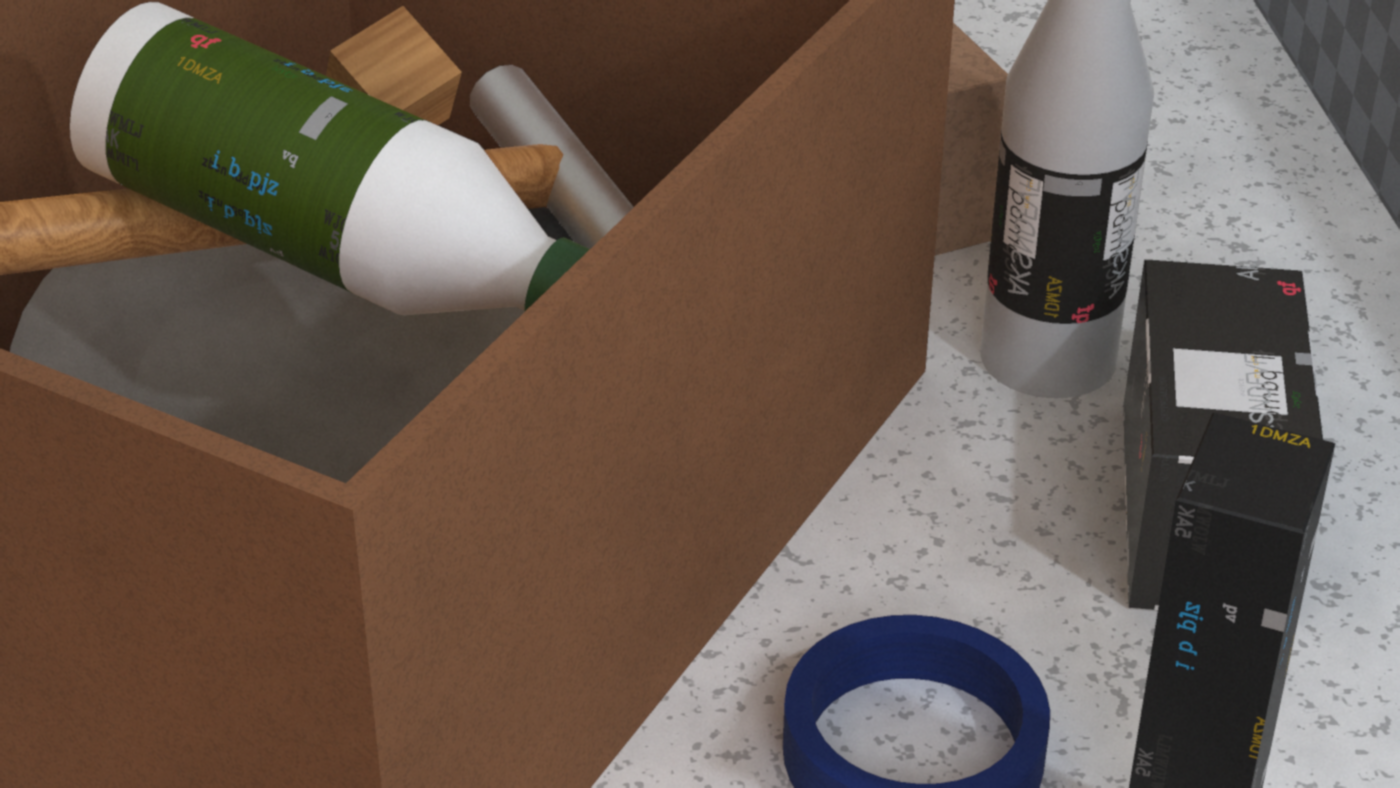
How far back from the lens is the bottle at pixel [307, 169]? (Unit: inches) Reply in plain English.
Close to 32.9 in.
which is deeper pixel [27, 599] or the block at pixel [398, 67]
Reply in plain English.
The block at pixel [398, 67] is deeper.
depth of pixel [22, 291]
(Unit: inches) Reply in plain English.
That's 39.2 in.
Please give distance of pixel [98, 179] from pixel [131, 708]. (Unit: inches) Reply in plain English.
I'd say 11.5 in.
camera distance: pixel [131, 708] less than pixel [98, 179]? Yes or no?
Yes.
